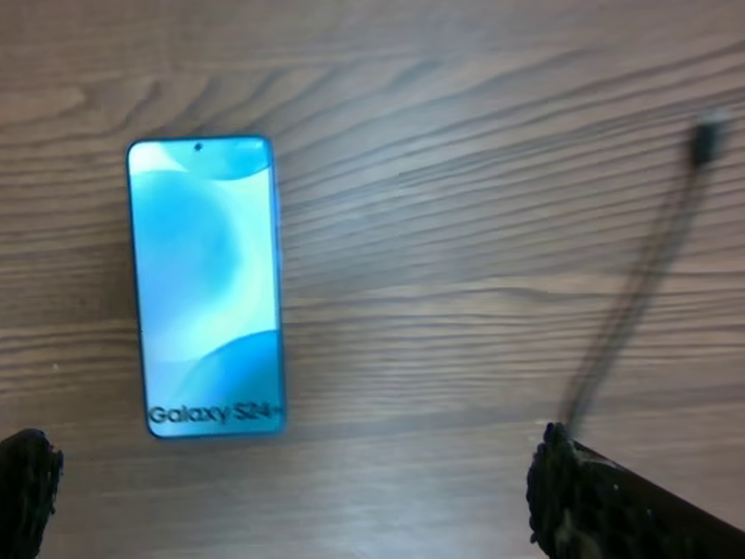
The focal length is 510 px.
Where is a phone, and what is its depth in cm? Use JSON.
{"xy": [204, 201], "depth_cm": 25.7}
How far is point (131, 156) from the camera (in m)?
0.26
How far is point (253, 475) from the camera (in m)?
0.28
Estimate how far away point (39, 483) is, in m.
0.09
